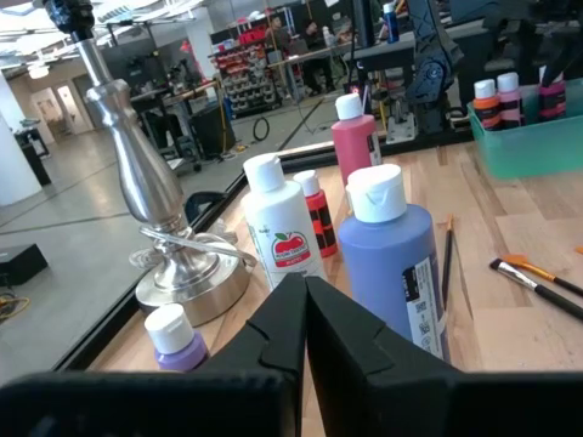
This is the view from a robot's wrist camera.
When you look at this picture and think about how far things are from the camera, which would you say is nearer, the point at column 112, row 101 or the point at column 337, row 170? Return JSON.
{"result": "point at column 112, row 101"}
Compare the point at column 33, row 284 with the point at column 27, row 220: which one is closer to the camera? Return JSON.
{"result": "point at column 33, row 284"}
What's the depth to the point at column 23, row 141, in metres? Return JSON.
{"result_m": 4.11}
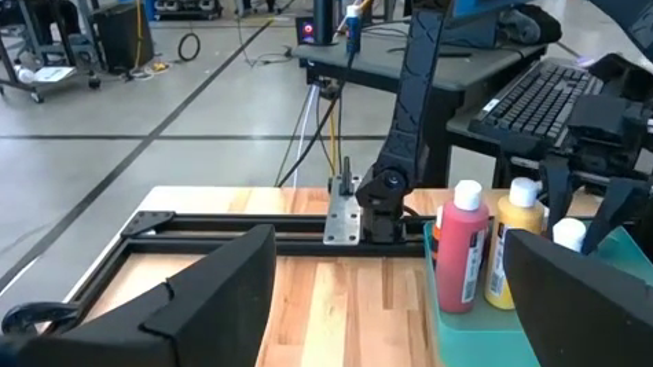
When you look at this picture and think about how far things are from the camera, which would you say is nearer, the point at column 461, row 276 or the point at column 101, row 216? Return JSON.
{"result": "point at column 461, row 276"}
Compare the point at column 514, row 68 with the point at column 281, row 84: which one is closer to the camera? Return JSON.
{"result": "point at column 514, row 68"}
What's the depth to the point at column 118, row 19, in metres? Return JSON.
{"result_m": 4.00}
